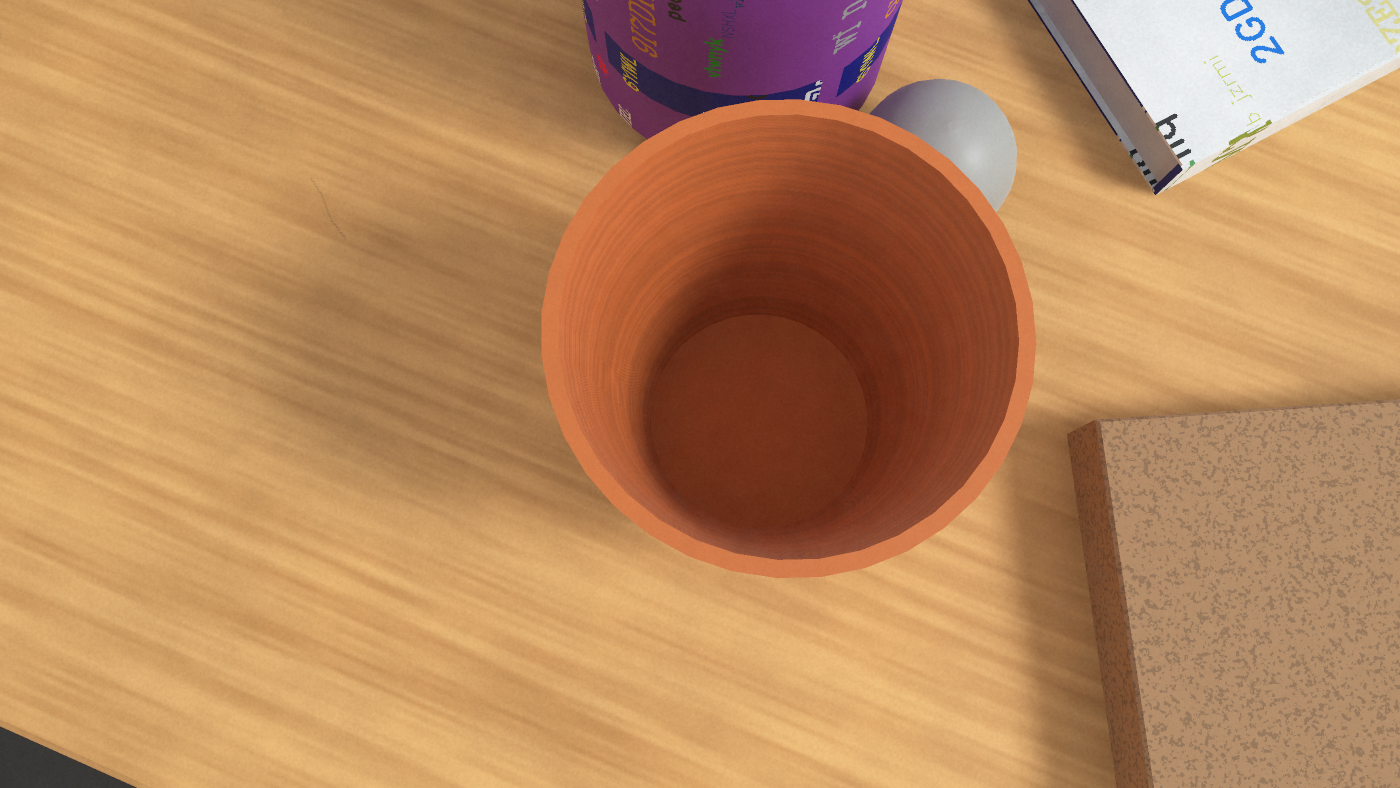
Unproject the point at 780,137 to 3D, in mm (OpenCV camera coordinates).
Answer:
(15, -48, 206)

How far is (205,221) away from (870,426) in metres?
0.182

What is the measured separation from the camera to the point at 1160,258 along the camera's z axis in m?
0.289

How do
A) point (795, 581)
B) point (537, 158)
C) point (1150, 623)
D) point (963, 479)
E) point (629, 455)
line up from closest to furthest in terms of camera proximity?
point (963, 479)
point (629, 455)
point (1150, 623)
point (795, 581)
point (537, 158)

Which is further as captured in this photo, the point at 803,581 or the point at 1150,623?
the point at 803,581

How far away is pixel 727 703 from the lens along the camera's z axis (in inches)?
10.43

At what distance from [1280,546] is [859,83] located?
0.147 m

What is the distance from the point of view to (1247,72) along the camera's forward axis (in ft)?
0.921

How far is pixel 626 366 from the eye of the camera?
0.245 metres

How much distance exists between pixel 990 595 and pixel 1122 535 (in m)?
0.036

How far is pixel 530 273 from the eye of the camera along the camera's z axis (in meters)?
0.287

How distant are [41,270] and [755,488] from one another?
0.638 feet

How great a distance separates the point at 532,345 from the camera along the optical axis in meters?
0.283

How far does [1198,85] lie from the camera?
280 mm

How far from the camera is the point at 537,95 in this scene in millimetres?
297

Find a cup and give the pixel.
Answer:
(788,338)

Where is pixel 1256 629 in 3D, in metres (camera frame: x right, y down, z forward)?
(0.126, 0.053, 0.248)
